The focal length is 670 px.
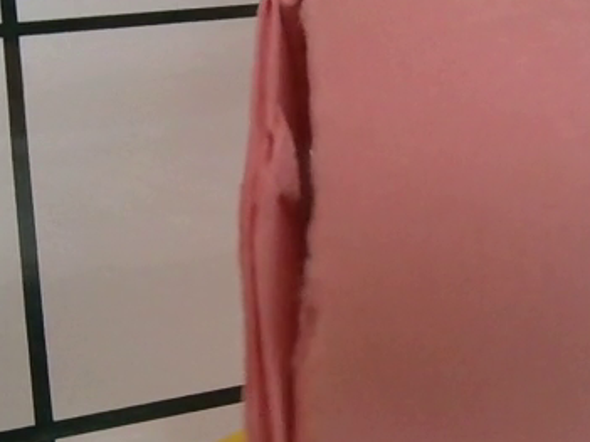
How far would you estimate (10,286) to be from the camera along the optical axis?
0.162 meters

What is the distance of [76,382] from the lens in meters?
0.159

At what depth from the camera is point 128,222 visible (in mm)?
168

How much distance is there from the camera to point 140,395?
0.160 m

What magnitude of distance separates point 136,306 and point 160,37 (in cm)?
7.1

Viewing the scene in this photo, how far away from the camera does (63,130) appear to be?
0.562 ft

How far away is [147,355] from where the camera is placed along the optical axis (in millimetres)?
162

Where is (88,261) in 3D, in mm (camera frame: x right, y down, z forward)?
(-49, 10, 165)

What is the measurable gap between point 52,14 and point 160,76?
3.2cm

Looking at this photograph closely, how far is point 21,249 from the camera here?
164 millimetres

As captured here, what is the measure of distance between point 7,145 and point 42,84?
0.058ft

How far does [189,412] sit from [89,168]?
64 mm

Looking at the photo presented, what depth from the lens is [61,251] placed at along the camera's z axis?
6.50 inches

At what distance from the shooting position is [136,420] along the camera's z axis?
0.521ft

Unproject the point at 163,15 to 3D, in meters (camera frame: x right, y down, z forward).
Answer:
(-0.035, -0.055, 0.180)

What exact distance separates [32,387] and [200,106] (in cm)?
7.9

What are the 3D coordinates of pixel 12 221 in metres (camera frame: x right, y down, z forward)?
(-0.068, 0.000, 0.165)
